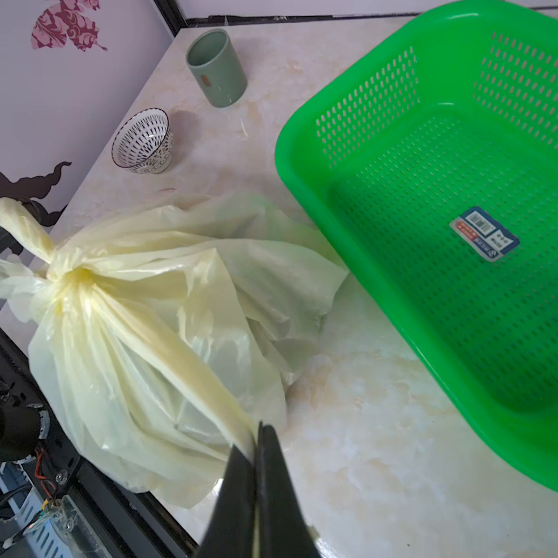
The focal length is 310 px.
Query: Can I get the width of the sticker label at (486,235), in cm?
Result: 3.6
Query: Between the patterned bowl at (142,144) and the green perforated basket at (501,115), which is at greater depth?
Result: patterned bowl
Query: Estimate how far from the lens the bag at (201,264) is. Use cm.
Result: 16.3
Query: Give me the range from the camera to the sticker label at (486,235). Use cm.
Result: 32.0
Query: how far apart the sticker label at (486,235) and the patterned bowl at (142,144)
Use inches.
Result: 21.0
